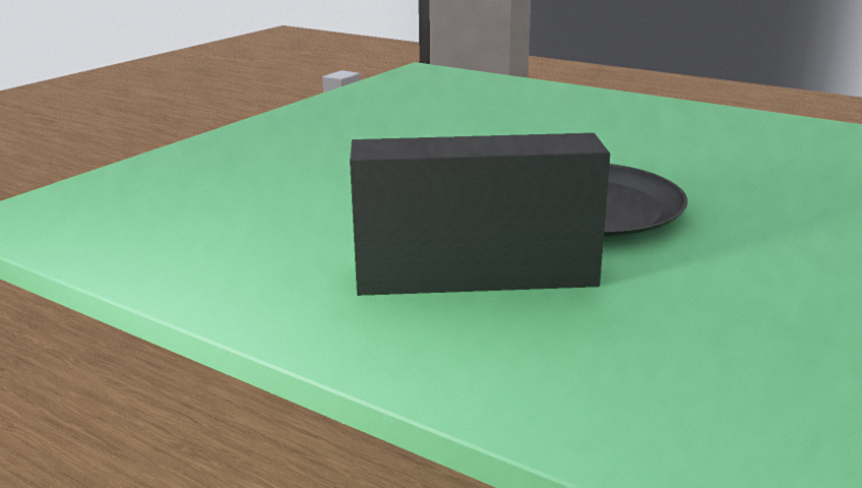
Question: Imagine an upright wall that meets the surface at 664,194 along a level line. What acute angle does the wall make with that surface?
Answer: Around 63°

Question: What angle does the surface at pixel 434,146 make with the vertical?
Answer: Around 90°

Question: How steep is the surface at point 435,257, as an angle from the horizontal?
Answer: Around 90°

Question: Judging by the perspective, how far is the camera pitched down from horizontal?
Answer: Around 25°

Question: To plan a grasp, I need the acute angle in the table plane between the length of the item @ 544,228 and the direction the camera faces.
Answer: Around 87°

